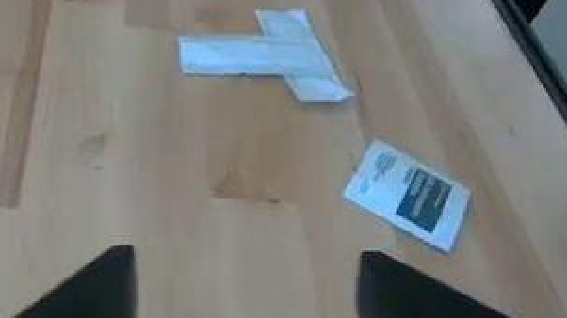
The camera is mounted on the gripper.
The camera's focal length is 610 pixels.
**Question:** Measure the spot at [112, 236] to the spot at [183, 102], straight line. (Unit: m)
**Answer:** about 0.094 meters

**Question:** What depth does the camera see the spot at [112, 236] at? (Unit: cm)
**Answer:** about 26.0 centimeters

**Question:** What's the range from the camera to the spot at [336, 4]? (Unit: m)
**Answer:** about 0.426 meters

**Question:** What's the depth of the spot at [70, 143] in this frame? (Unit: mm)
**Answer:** about 286 millimeters

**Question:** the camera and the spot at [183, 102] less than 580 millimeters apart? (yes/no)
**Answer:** yes

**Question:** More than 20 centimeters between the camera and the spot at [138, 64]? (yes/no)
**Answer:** yes

